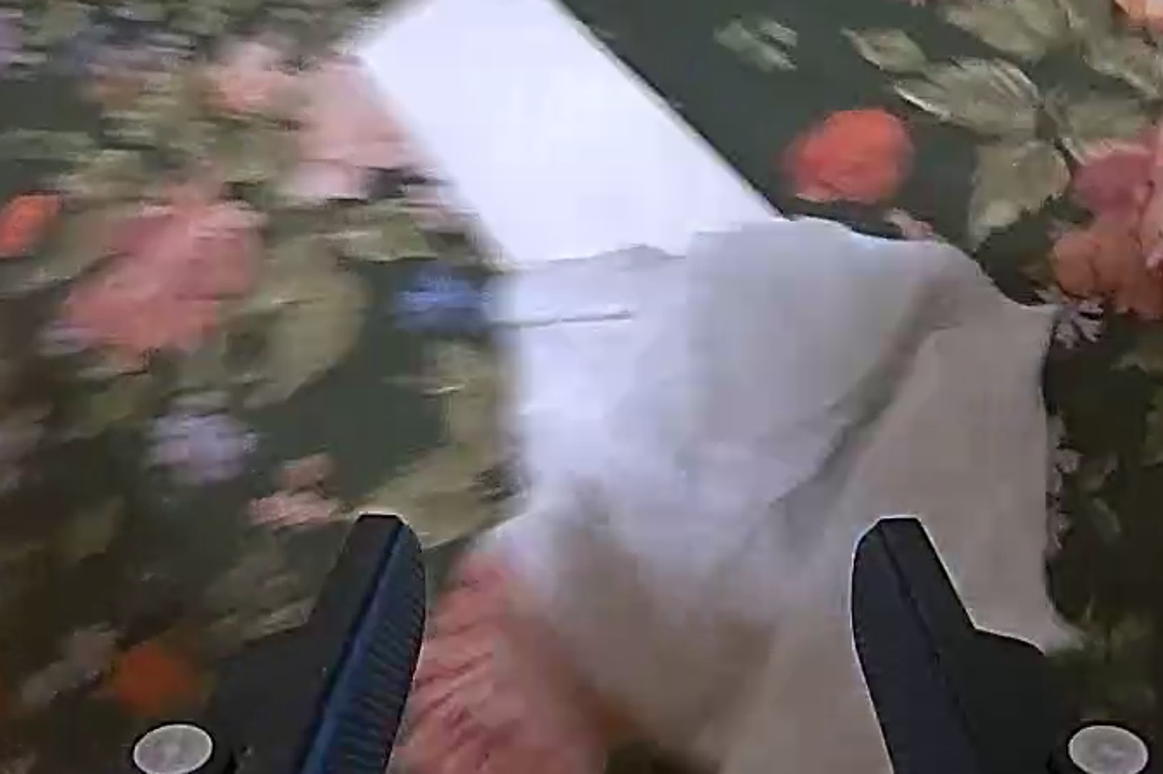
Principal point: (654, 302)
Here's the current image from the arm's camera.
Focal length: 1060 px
[request] Using a camera-centered coordinate system with x right, y down, z forward, where is the crumpled white tissue, in cm?
[reply] (3.0, 3.1, 18.5)
